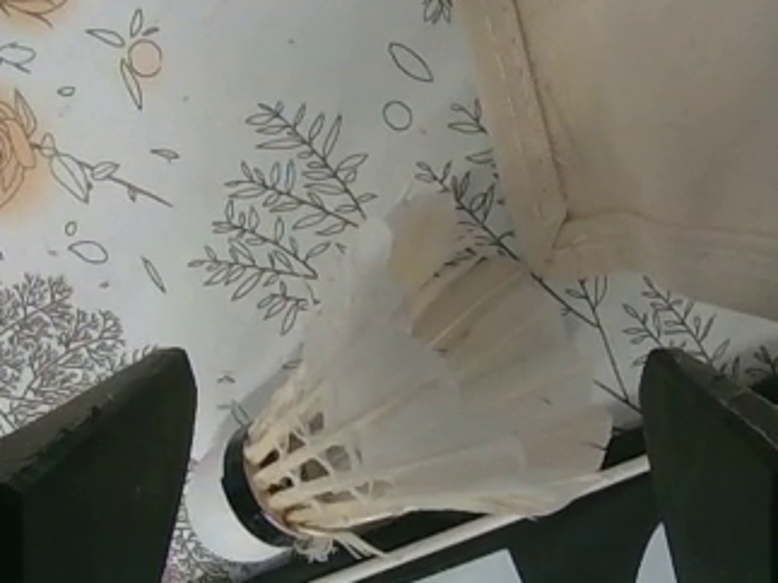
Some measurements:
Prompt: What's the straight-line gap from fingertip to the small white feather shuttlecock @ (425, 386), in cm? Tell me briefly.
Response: Approximately 0.3 cm.

